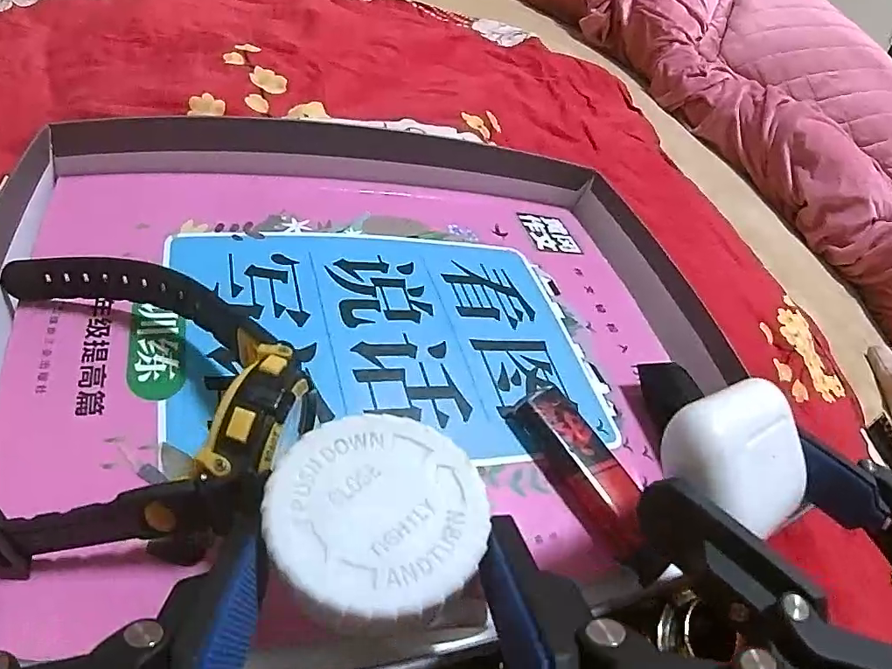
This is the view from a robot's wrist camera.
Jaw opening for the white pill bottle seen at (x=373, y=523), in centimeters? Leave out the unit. 4.7
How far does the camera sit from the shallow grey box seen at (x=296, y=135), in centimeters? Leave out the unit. 23.6
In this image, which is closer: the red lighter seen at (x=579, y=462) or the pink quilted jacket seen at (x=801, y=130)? red lighter
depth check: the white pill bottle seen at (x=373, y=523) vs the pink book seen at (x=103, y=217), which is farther pink book
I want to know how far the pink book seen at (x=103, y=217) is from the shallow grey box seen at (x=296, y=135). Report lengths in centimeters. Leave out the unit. 9.9
